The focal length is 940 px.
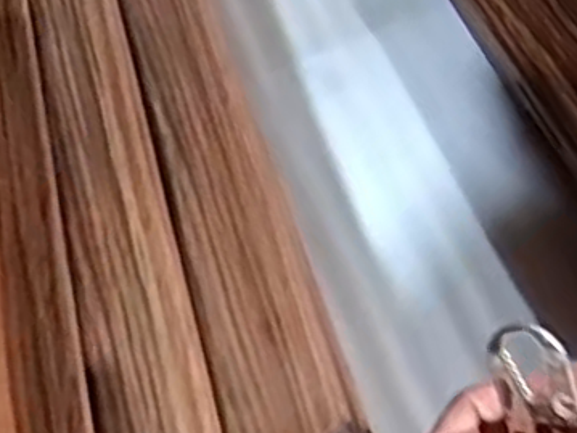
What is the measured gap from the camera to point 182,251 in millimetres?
738

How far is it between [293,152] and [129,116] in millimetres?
193

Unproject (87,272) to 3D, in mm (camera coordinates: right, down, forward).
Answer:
(-145, 40, 747)

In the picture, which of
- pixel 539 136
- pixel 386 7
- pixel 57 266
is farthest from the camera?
pixel 386 7

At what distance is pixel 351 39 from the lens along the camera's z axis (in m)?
1.059

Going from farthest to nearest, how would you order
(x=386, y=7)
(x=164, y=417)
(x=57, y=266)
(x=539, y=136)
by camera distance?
(x=386, y=7)
(x=539, y=136)
(x=57, y=266)
(x=164, y=417)

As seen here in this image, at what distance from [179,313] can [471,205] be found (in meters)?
0.317

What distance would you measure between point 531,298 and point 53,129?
1.445ft

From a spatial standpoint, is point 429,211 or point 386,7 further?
point 386,7

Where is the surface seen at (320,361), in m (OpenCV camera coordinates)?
(0.025, 0.098, 0.663)

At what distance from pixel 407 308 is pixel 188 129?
0.808 feet

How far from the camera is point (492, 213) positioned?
0.881m

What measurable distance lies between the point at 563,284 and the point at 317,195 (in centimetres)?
25.5

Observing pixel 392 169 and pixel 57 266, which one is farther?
pixel 392 169

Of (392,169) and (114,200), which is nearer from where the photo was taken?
(114,200)

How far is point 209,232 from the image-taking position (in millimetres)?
741

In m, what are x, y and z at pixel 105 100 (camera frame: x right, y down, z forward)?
(-0.155, -0.103, 0.854)

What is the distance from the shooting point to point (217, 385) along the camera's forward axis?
668 mm

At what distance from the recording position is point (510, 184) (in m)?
0.880

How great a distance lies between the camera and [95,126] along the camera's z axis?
32.98 inches

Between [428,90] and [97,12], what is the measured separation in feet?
1.105

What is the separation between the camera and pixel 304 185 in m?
0.941

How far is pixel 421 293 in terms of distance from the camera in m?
0.850
